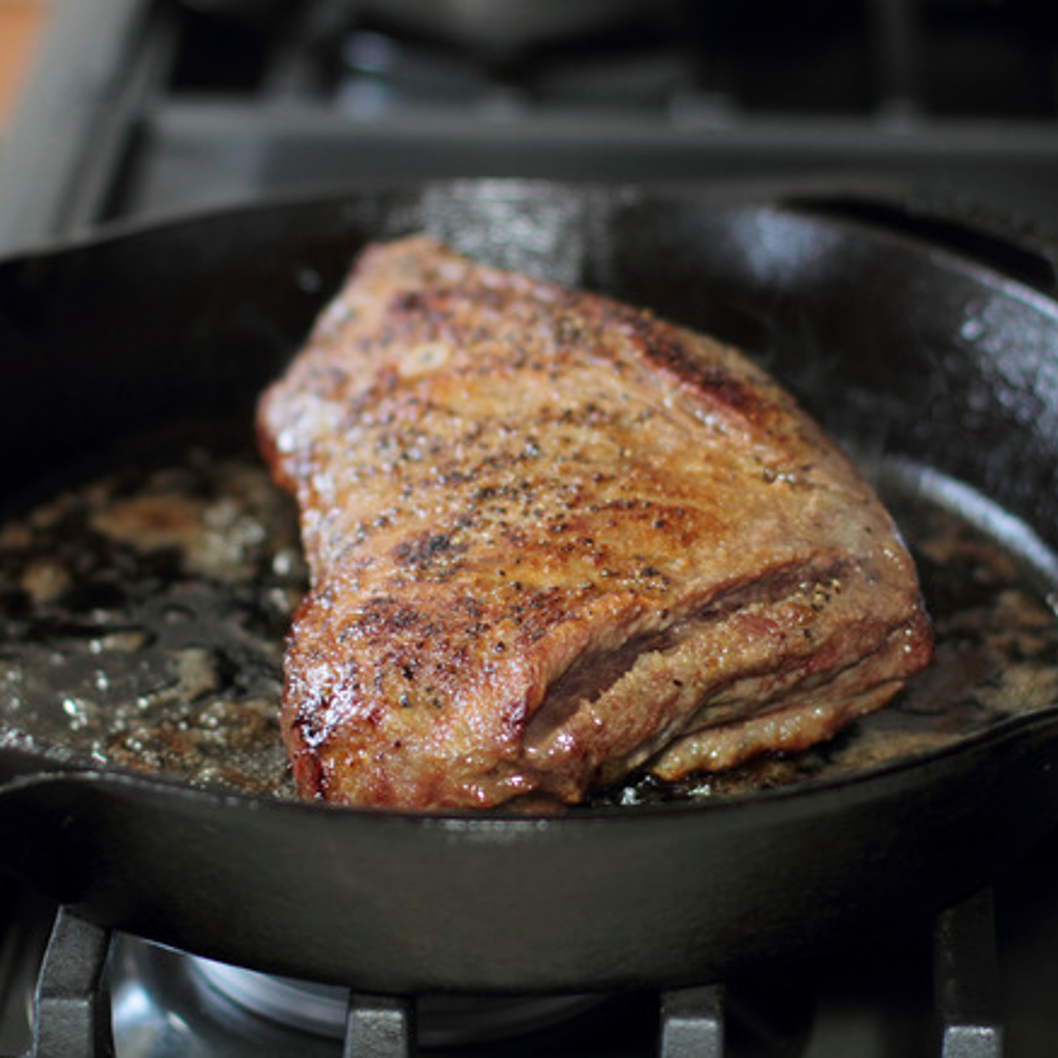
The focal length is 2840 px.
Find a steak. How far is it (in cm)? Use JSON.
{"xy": [564, 547], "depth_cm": 59.3}
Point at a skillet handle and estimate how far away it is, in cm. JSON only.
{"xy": [986, 242], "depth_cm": 72.7}
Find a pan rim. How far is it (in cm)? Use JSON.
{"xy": [506, 820], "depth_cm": 50.0}
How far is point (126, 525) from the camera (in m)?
0.686
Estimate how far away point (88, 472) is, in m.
0.709
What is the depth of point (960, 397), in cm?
70.4
